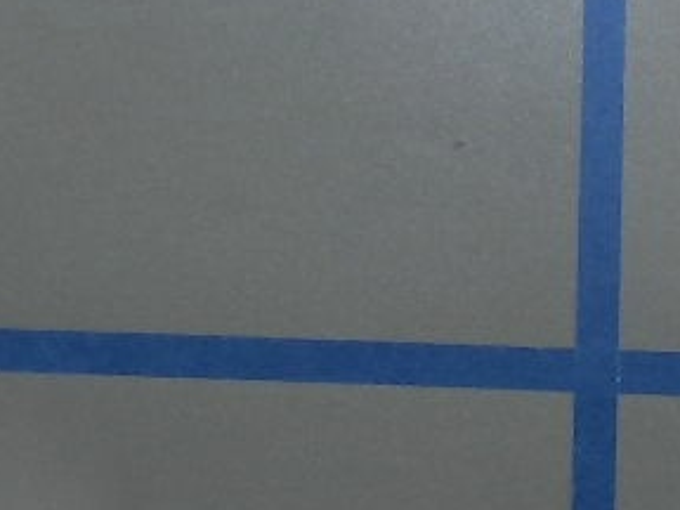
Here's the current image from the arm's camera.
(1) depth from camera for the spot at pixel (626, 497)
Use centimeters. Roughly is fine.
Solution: 24
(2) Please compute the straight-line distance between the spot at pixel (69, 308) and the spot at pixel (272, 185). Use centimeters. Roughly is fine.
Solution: 6
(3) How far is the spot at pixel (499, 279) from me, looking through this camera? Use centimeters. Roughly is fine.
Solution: 25
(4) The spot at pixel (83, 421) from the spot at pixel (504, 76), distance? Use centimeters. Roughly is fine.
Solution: 13
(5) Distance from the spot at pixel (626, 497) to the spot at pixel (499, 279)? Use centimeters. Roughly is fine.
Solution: 6
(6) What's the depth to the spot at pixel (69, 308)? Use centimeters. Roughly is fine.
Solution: 26
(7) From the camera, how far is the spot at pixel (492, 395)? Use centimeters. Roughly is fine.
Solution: 25
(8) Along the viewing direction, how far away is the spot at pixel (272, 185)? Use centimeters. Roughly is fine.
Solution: 26
